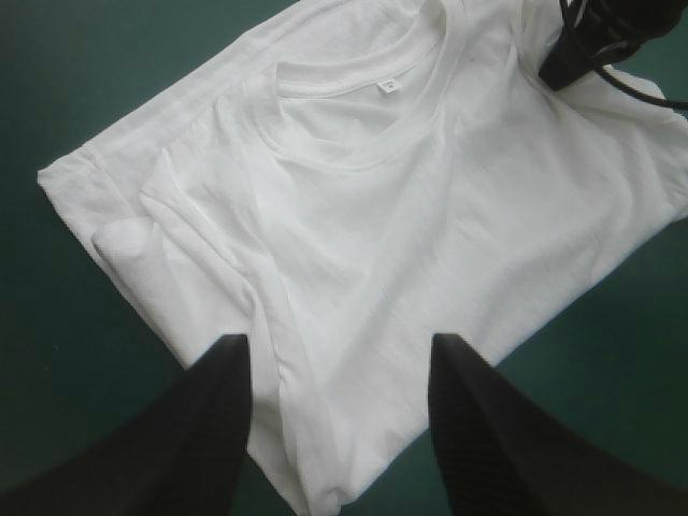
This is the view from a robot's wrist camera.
please estimate depth for the collar at pixel x=355, y=163
Tell me briefly.
=> I'd estimate 393 millimeters.
Need to align with the small label at pixel x=386, y=88: what's my horizontal and vertical correction? Tell me briefly.
=> 37 millimeters right and 30 millimeters up, then it's aligned.
How far is the T-shirt at pixel x=452, y=215 from me, looking through this camera? Tell me briefly.
=> I'd estimate 393 millimeters.
tcp to the small label at pixel x=386, y=88 along the approach axis, how far
Tell me briefly.
=> Around 323 millimeters forward.
